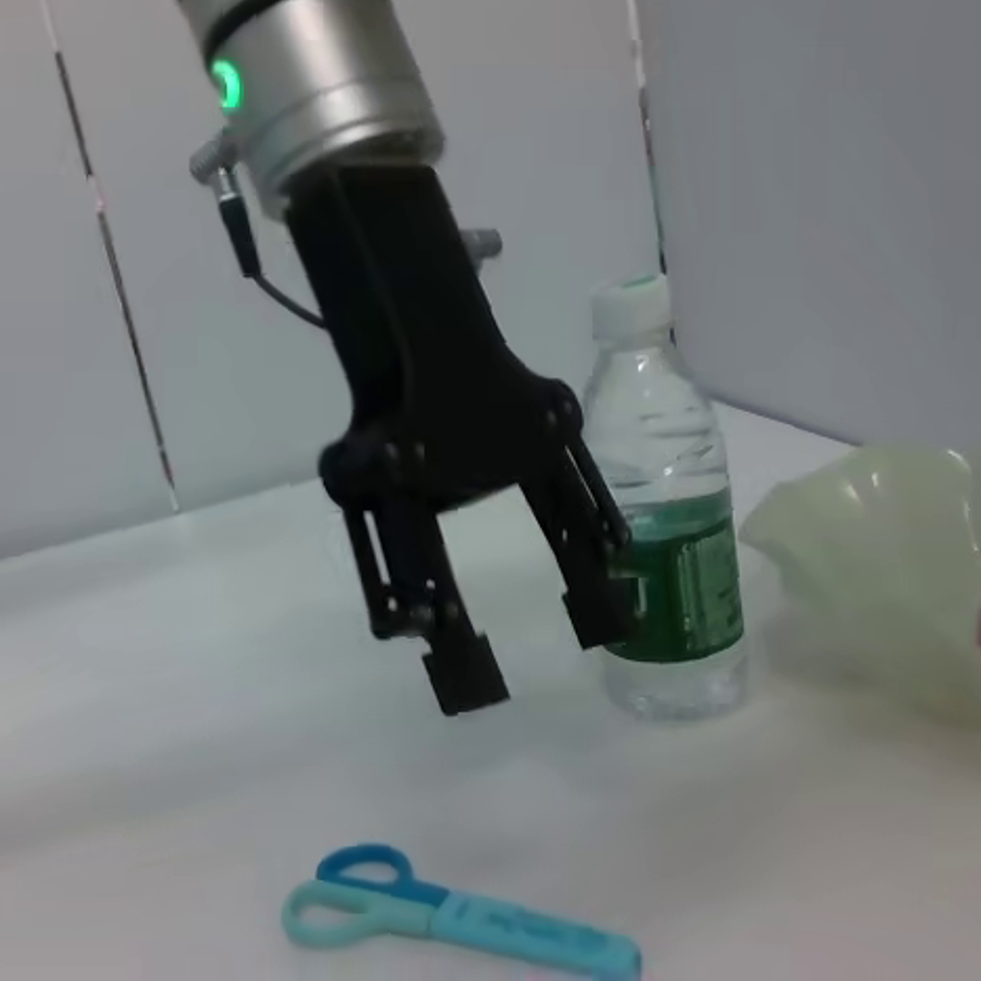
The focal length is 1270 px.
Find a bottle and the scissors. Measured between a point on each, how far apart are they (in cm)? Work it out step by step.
Bottle: at (654, 435), depth ≈ 48.7 cm
Scissors: at (402, 906), depth ≈ 42.4 cm
Difference in the image plane ≈ 18.5 cm
Depth difference = 48.7 - 42.4 = 6.3 cm
Straight-line distance = sqrt(difference in the image plane^2 + depth difference^2) = sqrt(18.5^2 + 6.3^2) = 19.5 cm
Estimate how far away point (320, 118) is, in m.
0.37
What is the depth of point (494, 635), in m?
0.63
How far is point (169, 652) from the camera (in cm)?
67.5
